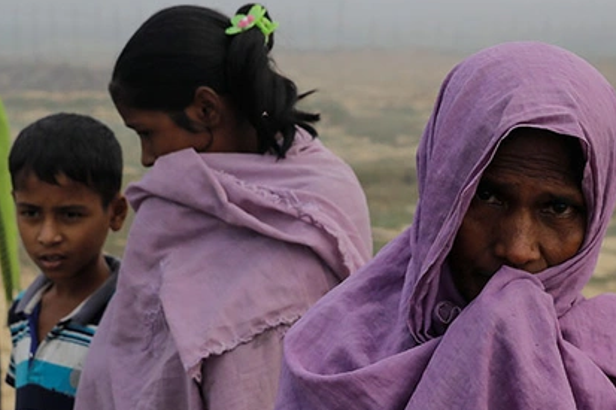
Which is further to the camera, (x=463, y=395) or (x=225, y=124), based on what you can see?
(x=225, y=124)

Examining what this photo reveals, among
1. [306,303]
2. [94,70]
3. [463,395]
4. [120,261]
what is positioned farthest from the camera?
[94,70]

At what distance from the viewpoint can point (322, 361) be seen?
1662 mm

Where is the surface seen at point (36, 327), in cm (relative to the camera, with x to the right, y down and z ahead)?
(-60, 27, 277)

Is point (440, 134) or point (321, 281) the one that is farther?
point (321, 281)

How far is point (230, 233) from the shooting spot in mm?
2370

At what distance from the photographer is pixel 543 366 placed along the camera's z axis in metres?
1.42

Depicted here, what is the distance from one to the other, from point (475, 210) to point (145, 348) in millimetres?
983

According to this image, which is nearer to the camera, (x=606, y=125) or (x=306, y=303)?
(x=606, y=125)

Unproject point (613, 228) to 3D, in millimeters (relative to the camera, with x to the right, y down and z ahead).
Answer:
(2710, 218, 11492)

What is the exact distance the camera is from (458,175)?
152 centimetres

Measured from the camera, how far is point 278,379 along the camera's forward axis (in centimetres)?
227

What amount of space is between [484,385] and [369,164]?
13.9 metres

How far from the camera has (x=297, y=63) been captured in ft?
102

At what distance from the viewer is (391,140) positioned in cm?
1792

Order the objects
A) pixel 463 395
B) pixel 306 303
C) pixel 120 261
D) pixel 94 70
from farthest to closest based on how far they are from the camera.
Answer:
pixel 94 70, pixel 120 261, pixel 306 303, pixel 463 395

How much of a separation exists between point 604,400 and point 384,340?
313 mm

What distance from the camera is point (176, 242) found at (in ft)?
7.90

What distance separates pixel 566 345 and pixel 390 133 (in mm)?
17107

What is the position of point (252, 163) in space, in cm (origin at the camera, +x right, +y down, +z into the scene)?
(-10, -8, 242)

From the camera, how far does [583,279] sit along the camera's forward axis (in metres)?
1.54

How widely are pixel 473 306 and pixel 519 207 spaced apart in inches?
5.6

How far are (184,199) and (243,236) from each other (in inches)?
5.2
